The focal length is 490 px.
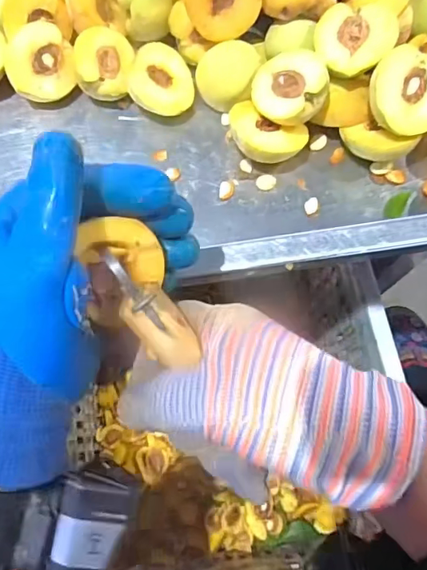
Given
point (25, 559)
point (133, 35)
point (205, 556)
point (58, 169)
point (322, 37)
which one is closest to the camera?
point (58, 169)

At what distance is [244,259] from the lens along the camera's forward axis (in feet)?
1.05

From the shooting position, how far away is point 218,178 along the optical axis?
0.40 metres

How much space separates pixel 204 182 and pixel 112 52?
5.32 inches

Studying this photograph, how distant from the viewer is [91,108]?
41.5 centimetres

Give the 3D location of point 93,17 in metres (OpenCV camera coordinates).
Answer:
(-0.102, -0.227, 0.398)

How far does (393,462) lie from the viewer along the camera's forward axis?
205mm

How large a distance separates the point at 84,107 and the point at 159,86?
0.07m

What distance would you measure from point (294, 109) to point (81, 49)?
0.18 metres

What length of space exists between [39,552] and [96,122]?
32.1cm

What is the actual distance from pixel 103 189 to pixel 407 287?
691mm

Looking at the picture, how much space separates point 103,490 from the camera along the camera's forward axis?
222 millimetres

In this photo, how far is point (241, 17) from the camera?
1.242ft

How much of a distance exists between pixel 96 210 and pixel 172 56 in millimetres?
222

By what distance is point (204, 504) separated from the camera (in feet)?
2.10

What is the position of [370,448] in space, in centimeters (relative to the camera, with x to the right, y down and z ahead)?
(6.3, 6.6, 20.6)

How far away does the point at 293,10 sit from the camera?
0.37 m

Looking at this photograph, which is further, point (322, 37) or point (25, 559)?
point (322, 37)

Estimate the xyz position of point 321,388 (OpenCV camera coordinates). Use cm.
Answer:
(4.5, 4.3, 21.0)

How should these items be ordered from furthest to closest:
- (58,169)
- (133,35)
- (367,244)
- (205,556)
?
(205,556), (133,35), (367,244), (58,169)

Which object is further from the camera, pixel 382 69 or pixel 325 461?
pixel 382 69

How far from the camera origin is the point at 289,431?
205mm

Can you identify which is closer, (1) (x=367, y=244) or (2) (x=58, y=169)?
(2) (x=58, y=169)
